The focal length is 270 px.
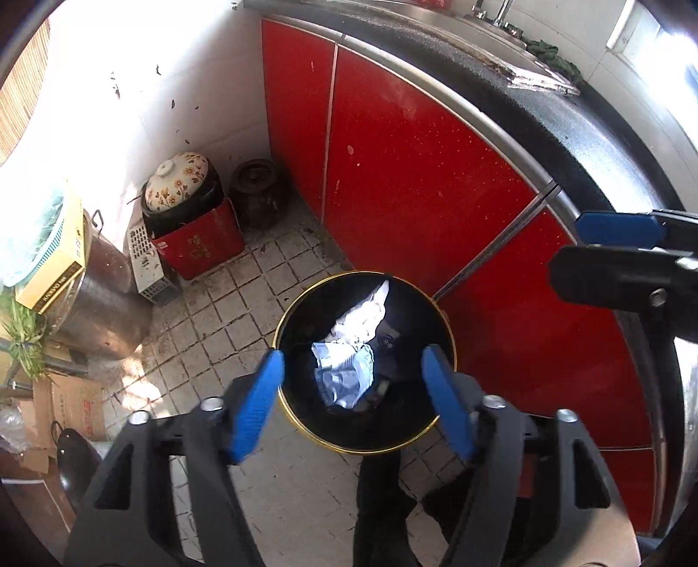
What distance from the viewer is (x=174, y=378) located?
27.70 inches

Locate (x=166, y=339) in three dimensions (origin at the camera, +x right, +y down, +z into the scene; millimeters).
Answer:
(-629, 193, 749)

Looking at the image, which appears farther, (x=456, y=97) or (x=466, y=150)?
(x=466, y=150)

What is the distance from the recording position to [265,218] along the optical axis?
34.13 inches

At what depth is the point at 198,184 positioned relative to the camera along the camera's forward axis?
61.5 cm

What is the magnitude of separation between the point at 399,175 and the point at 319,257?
0.576m

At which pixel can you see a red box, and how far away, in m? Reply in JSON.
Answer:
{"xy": [191, 235], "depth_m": 0.673}

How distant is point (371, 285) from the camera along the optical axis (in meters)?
0.390

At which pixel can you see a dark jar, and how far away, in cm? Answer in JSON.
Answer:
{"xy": [257, 192], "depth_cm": 77.5}

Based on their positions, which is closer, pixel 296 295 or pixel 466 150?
pixel 466 150

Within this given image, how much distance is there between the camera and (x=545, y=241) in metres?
0.231

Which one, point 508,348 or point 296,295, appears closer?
point 508,348

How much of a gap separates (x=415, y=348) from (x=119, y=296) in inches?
32.59

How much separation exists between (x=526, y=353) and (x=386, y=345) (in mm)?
252

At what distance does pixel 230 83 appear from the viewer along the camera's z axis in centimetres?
57.3

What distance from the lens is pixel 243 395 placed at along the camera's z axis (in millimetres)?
81

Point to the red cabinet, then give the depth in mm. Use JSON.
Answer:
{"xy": [414, 183], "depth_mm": 380}

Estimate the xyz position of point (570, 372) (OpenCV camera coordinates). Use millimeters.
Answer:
(301, 123, 258)

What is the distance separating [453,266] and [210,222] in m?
0.648

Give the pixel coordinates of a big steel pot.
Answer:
(100, 305)

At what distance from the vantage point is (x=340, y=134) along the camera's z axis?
1.552 ft
